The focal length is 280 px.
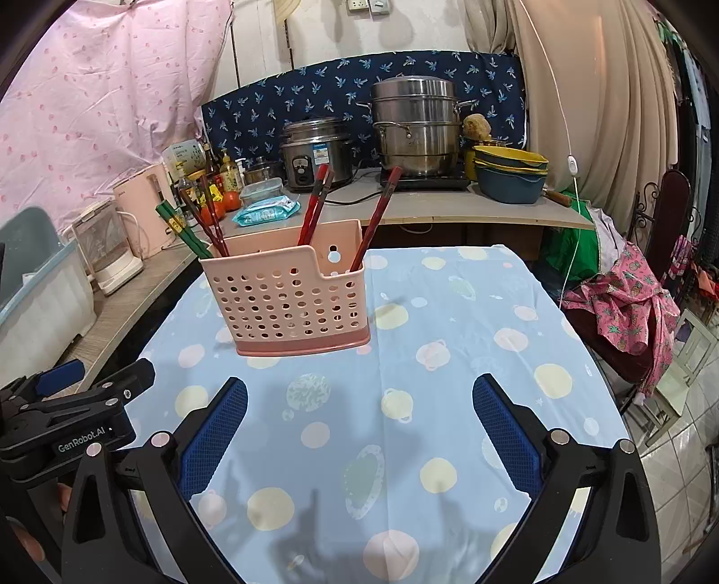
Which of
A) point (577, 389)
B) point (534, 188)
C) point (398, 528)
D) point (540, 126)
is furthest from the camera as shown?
point (540, 126)

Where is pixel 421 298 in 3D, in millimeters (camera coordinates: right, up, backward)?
(92, 6, -420)

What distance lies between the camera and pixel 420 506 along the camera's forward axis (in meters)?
0.190

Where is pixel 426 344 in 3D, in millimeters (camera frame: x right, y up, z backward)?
(82, -54, -343)

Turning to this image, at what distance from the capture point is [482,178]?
70.8cm

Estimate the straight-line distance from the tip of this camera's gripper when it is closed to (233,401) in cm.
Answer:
6.2

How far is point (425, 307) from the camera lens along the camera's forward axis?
0.402m

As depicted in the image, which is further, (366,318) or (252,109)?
(252,109)

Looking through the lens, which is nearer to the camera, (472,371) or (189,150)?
(472,371)

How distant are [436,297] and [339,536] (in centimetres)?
34.5

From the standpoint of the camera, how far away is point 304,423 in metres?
0.269

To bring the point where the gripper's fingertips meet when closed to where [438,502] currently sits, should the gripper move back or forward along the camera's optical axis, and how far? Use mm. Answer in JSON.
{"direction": "forward", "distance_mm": 61}

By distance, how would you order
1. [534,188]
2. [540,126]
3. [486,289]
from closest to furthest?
[486,289] → [534,188] → [540,126]

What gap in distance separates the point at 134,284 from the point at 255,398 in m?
0.485

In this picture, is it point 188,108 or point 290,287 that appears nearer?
point 290,287

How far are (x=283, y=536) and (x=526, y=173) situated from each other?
866mm

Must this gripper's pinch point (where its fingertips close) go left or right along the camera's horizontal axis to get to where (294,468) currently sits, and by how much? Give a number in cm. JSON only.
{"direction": "left", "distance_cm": 6.6}

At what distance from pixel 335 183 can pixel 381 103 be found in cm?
33.2

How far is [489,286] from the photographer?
429 mm

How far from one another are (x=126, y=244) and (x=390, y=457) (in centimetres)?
80.3

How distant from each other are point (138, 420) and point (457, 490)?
39.5cm

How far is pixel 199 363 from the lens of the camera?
13.49 inches

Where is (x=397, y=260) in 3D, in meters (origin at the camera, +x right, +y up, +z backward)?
(0.067, 0.078, -0.518)

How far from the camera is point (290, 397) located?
0.973ft

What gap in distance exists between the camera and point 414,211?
26.25 inches

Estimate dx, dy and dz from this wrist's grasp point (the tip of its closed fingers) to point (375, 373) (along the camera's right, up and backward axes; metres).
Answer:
(0.015, -0.046, -0.186)

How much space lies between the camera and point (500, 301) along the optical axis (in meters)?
0.395
